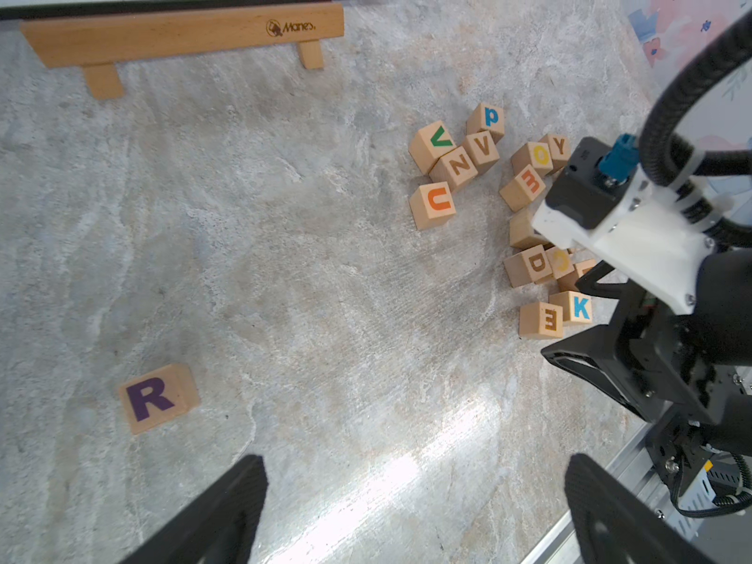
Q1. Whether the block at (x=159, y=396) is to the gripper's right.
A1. no

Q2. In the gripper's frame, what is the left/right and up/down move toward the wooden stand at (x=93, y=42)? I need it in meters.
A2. 0.193 left, 0.126 up

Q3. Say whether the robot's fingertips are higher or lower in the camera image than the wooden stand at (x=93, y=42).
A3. lower

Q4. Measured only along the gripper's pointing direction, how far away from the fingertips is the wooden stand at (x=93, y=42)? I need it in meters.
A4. 0.168

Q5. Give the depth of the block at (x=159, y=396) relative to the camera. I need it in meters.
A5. 0.189

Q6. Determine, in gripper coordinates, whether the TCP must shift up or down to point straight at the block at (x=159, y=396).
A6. down

